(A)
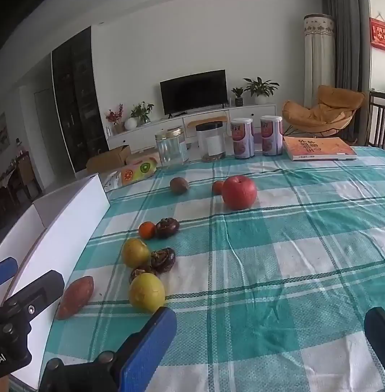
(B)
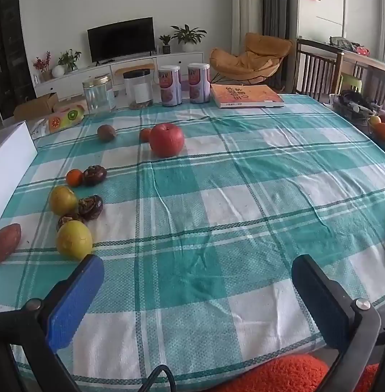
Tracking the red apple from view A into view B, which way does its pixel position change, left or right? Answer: left
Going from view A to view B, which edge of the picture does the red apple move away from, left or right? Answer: right
